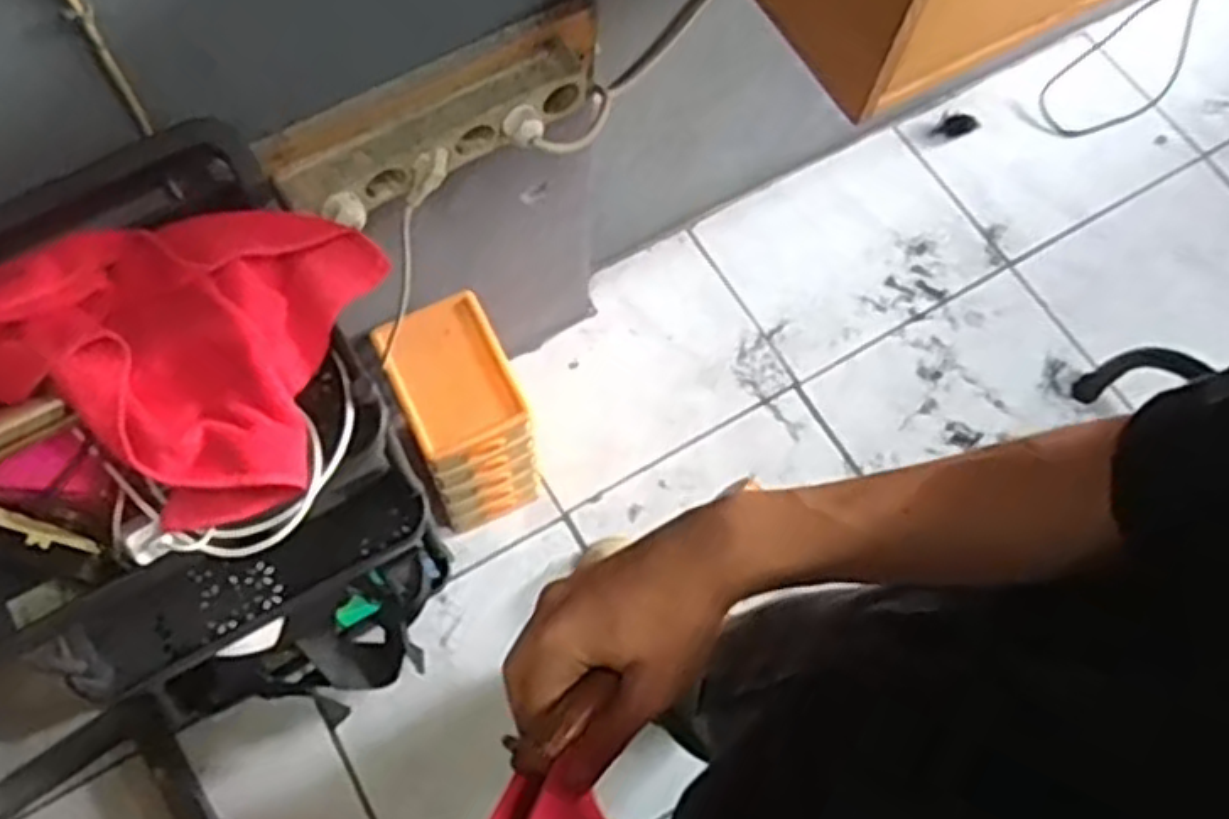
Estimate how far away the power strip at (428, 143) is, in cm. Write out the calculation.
Edge pixels: (283, 196), (586, 55)
True size ≈ 28.9 cm
Size in the image = √((586 - 283)² + (196 - 55)²) = 334 px
Focal length ≈ 1000 px
Depth = focal length × true size / size in the image = 1000 × 28.9 / 334 = 86.5 cm
